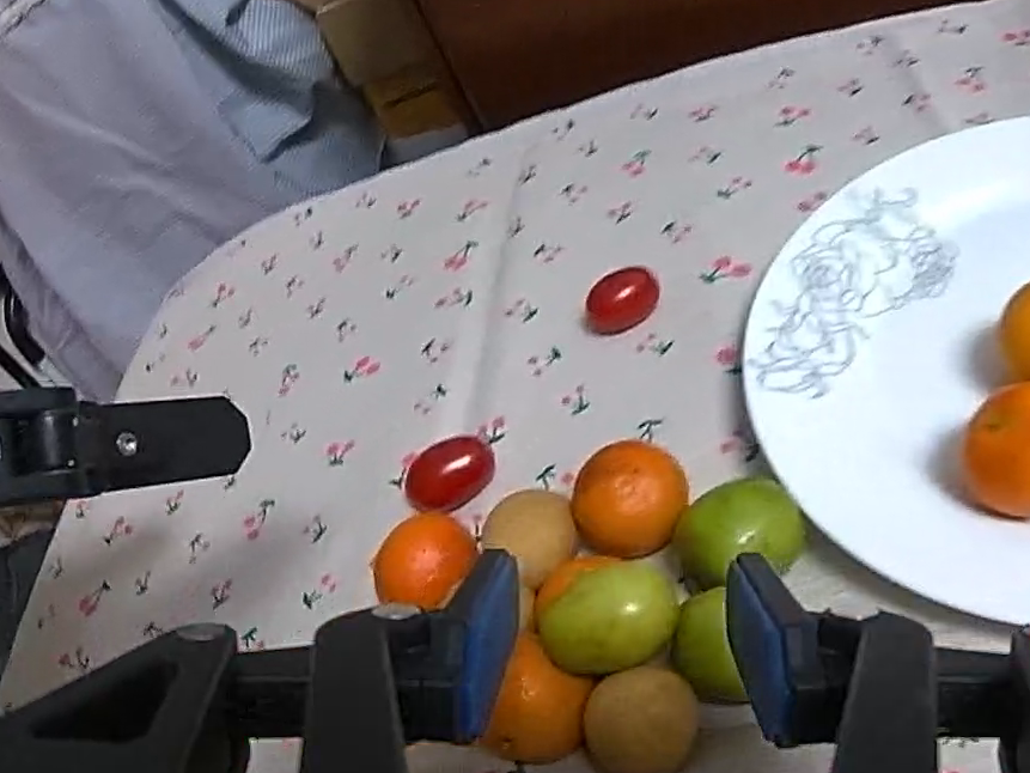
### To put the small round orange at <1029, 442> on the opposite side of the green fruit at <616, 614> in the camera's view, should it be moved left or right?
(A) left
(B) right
(A)

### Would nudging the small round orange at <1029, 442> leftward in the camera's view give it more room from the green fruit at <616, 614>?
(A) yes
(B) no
(B)

